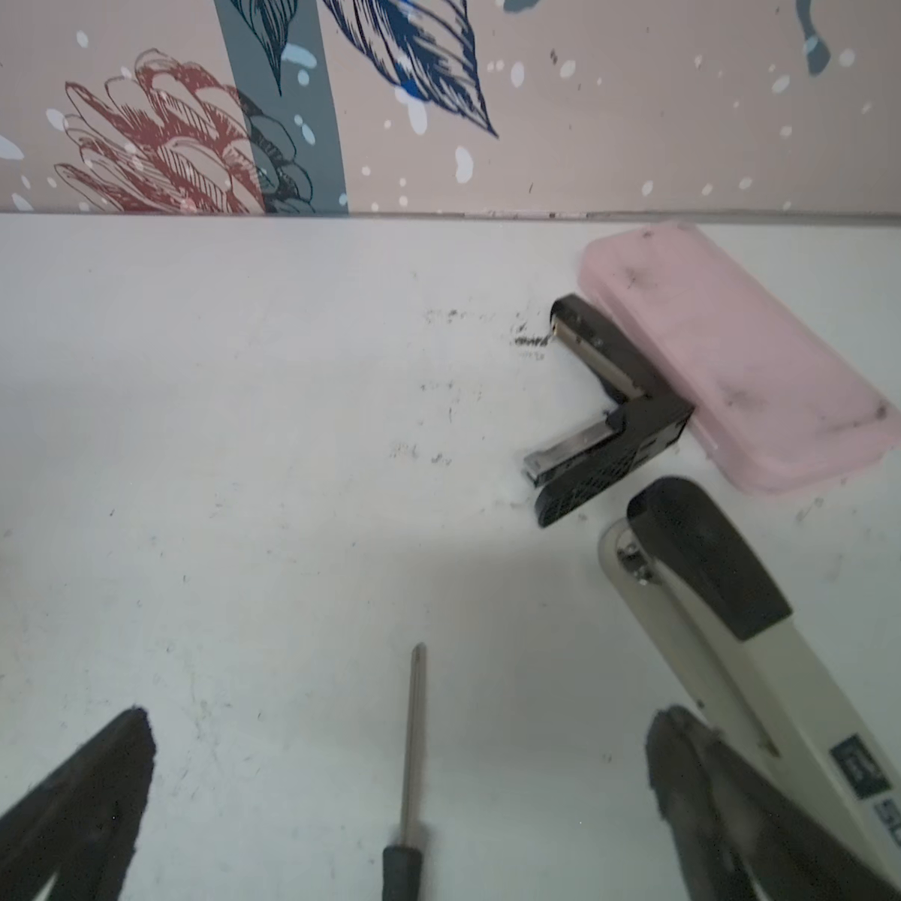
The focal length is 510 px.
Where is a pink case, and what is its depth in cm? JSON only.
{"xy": [794, 420], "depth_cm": 26.2}
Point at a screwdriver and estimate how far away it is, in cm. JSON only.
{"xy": [399, 855], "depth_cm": 19.0}
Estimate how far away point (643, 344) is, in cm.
31.5
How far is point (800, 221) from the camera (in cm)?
42.9
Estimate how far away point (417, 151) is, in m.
0.456
